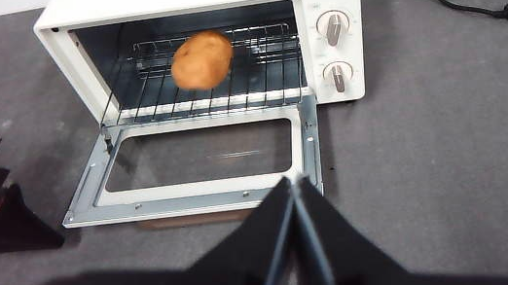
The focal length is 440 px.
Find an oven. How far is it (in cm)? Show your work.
Pixel: (176, 152)
Edge pixels: (74, 88), (362, 46)
Size in pixels = √((362 − 74)² + (88 − 46)²) = 291 px
Actual size ≈ 35.6 cm
Depth = focal length × actual size ÷ size in pixels = 440 × 35.6 ÷ 291 = 53.8 cm
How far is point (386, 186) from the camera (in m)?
0.520
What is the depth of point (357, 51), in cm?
52.6
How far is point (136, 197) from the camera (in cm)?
50.0
